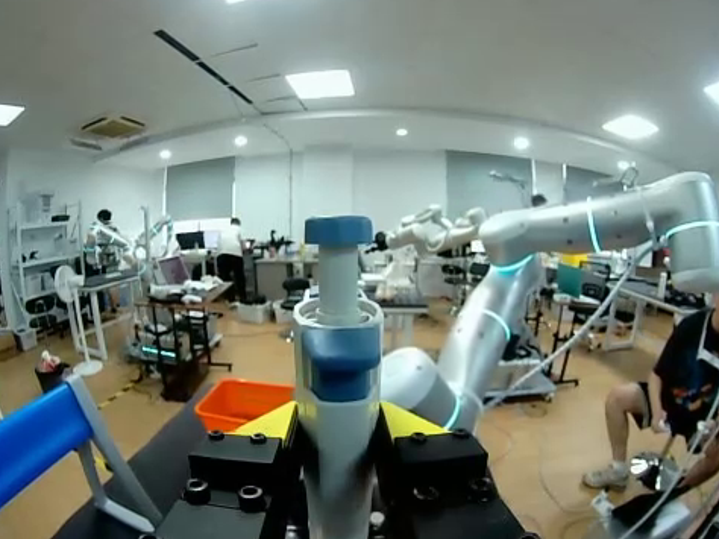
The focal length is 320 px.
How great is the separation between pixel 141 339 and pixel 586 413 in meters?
3.652

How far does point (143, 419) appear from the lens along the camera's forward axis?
5.163 feet

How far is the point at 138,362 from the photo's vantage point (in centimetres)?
239.5

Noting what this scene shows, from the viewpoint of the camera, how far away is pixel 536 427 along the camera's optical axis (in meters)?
1.662

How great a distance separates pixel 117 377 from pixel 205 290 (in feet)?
4.059

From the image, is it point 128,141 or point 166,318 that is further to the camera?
point 128,141

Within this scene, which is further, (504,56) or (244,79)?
(244,79)

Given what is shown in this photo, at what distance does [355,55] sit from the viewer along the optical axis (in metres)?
2.270

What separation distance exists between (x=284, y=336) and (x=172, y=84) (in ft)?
9.428

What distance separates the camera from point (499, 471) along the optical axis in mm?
1326

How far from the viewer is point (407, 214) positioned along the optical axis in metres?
5.248

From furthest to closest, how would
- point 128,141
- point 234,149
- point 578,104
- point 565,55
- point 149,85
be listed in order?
point 234,149
point 128,141
point 578,104
point 149,85
point 565,55

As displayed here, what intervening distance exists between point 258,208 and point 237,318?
7.353ft

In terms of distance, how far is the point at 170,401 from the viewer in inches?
73.07

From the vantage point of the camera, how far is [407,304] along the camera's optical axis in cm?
181.7

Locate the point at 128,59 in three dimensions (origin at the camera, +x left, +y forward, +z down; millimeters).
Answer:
(1747, 1617, -1682)

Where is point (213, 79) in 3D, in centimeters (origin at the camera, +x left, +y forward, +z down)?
(131.9, 239.9, -179.5)
